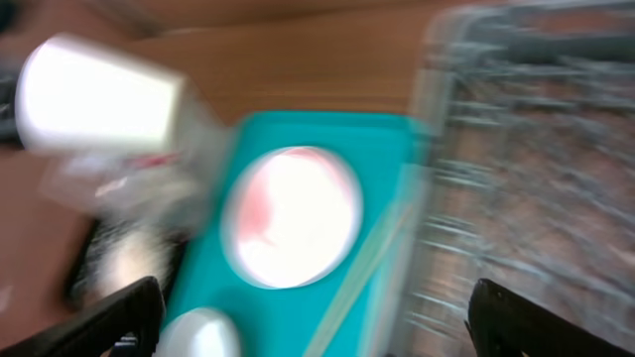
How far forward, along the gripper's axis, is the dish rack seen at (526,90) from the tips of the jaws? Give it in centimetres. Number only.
27.5
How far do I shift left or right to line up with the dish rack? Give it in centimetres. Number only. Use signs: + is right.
+22.2
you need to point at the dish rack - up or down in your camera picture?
up
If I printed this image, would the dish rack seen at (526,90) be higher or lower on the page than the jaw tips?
higher
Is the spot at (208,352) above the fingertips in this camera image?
no
